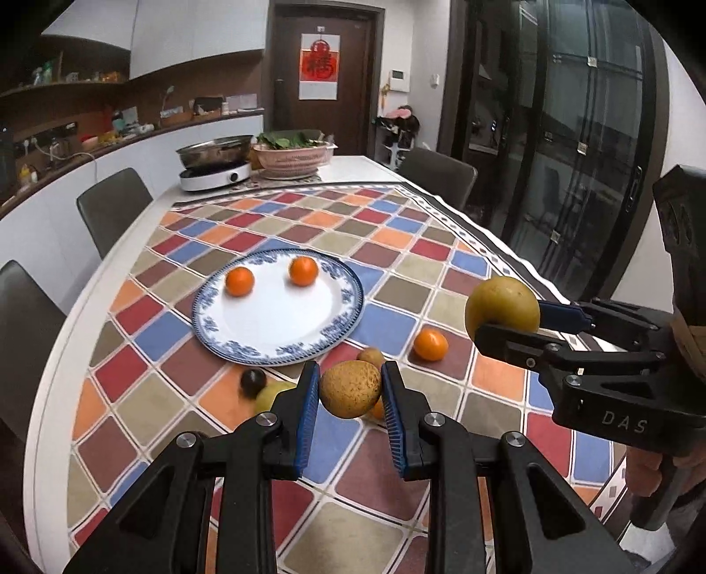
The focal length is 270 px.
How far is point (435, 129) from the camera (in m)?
1.691
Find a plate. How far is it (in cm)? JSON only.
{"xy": [283, 323], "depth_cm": 30.7}
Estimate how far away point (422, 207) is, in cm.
64.3
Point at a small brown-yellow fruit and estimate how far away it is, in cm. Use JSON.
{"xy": [349, 389], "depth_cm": 10.0}
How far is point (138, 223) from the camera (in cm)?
55.0
